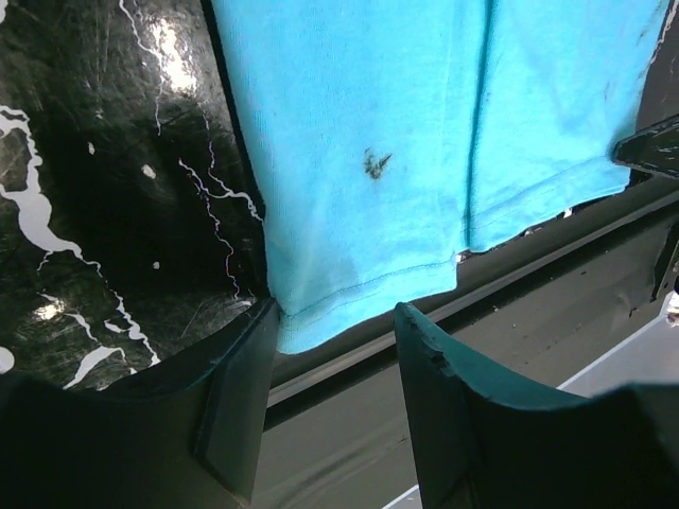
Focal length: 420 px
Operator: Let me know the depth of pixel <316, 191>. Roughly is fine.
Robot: about 0.14 m
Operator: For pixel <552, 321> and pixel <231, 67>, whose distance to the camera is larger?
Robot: pixel <552, 321>
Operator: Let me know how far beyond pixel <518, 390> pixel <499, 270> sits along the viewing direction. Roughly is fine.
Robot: about 0.17 m
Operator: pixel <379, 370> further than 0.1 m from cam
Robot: yes
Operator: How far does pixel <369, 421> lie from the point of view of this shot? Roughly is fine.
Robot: about 0.22 m
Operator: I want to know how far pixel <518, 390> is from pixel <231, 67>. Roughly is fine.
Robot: about 0.10 m
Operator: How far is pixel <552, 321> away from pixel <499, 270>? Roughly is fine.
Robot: about 0.08 m
